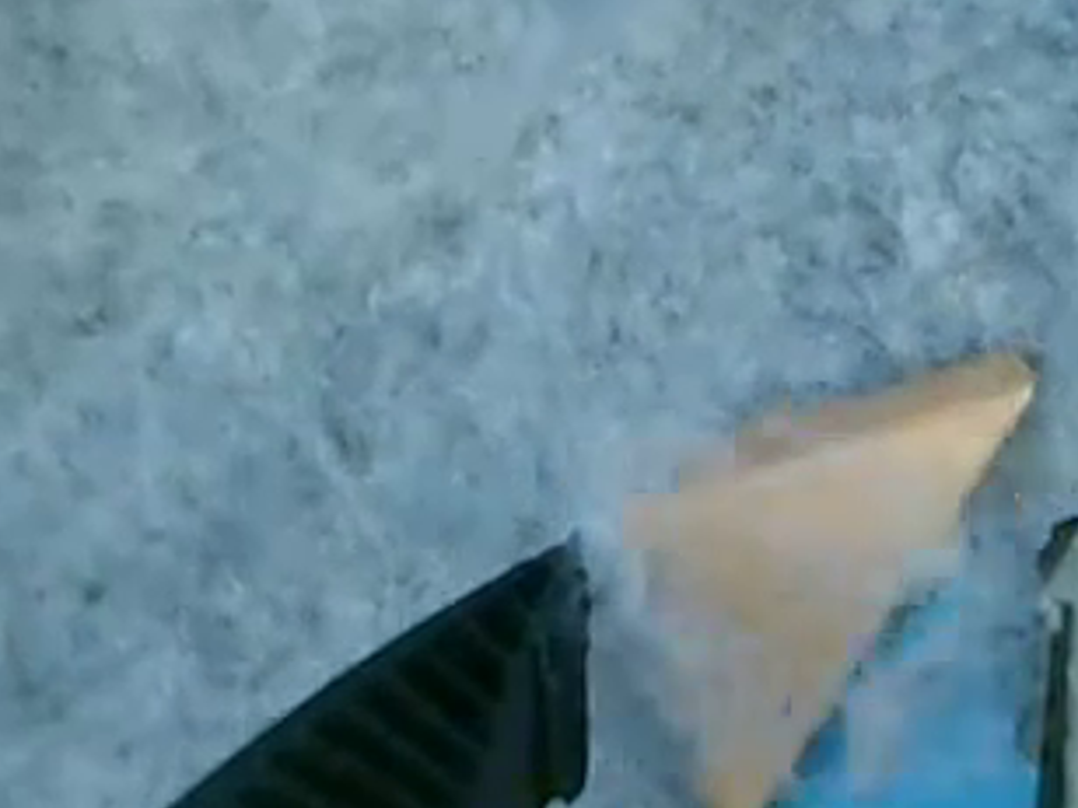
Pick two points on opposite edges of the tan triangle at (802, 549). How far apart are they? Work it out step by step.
Physical span ≈ 1.9 cm
Endpoints: (694, 472), (889, 610)
Apparent span = √((889 - 694)² + (610 - 472)²) = 239 px
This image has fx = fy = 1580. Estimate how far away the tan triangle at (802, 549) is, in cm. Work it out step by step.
Distance = focal length · physical span / apparent span = 1580 · 1.9 / 239 = 12.6 cm
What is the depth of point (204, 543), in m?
0.133
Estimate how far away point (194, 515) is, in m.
0.132
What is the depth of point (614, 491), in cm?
13.0
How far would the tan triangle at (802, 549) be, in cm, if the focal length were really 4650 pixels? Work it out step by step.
Distance = focal length · physical span / apparent span = 4650 · 1.9 / 239 = 37.0 cm
